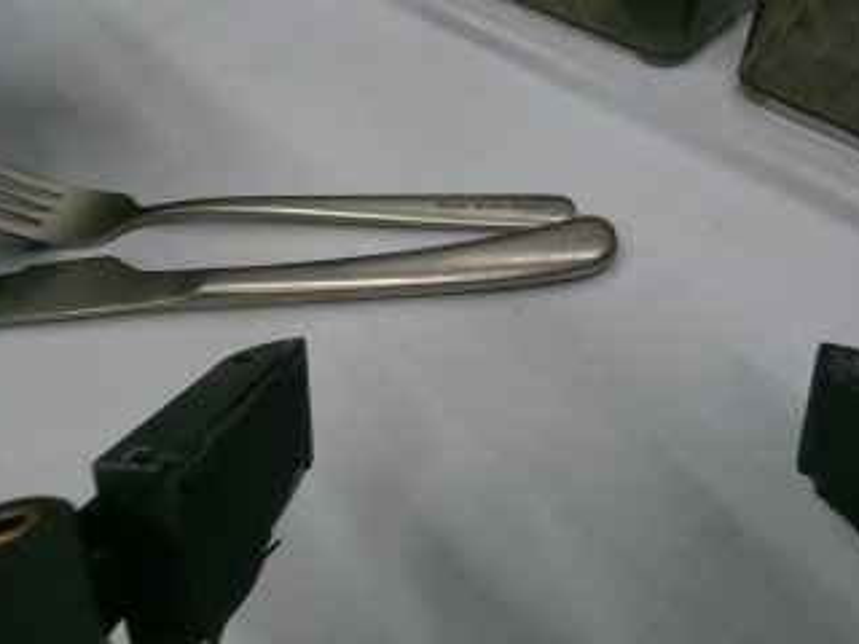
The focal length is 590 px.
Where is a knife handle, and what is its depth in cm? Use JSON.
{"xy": [548, 253], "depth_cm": 14.9}
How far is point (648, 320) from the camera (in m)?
0.139
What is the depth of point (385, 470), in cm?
12.1
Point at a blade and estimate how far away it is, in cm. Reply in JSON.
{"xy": [92, 288], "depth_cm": 15.3}
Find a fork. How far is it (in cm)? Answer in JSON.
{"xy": [44, 210], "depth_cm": 17.1}
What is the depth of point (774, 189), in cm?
16.3
